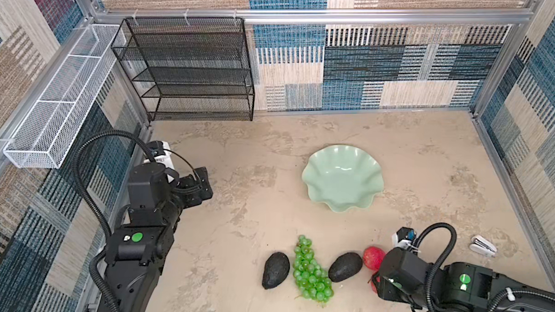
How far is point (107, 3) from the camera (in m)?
0.944
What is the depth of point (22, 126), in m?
0.675
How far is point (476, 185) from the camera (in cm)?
103.3
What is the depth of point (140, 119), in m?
1.237
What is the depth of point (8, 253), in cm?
68.2
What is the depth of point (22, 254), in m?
0.715
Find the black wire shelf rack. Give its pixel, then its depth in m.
(182, 68), 1.125 m
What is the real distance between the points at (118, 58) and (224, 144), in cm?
40.4
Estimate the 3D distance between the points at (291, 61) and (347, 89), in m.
0.230
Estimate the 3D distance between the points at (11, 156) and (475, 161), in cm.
118.3
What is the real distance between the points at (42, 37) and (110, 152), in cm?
37.6
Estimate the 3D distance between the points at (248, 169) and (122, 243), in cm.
58.7
